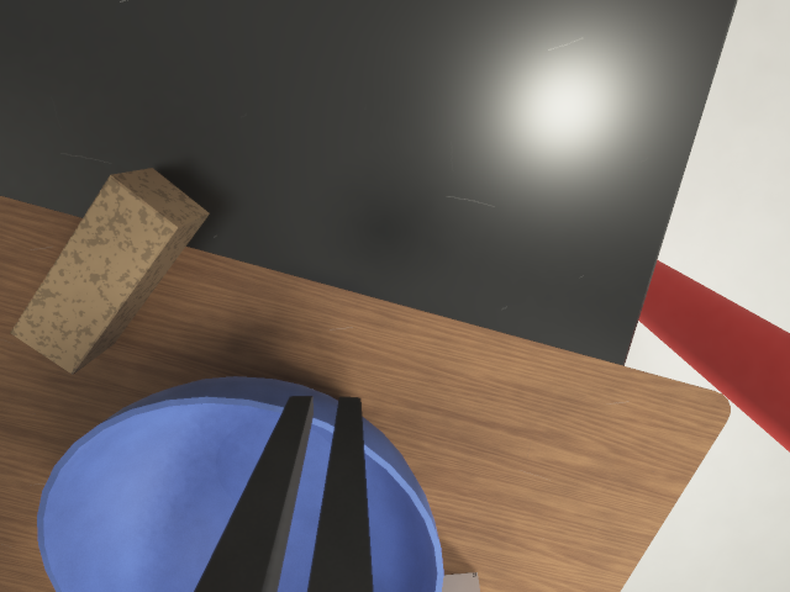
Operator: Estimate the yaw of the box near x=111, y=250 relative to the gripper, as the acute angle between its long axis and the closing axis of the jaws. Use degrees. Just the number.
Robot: 51
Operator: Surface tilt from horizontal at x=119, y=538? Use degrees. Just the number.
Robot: 59
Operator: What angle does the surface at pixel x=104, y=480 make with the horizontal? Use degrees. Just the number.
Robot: 60
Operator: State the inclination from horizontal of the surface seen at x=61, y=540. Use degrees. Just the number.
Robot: 82
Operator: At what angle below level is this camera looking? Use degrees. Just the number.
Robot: 70
